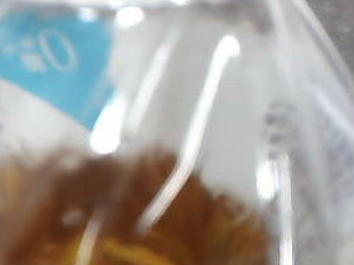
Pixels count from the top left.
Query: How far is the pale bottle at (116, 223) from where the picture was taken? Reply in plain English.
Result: Approximately 10.6 inches.
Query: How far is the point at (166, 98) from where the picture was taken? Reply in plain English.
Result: Approximately 14.9 inches.
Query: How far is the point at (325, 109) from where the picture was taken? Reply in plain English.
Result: Approximately 15.1 inches.
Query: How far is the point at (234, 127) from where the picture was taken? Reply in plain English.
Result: Approximately 14.3 inches.
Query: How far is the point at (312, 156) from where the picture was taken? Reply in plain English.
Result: Approximately 13.7 inches.
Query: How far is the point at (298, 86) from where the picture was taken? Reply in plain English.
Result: Approximately 15.7 inches.
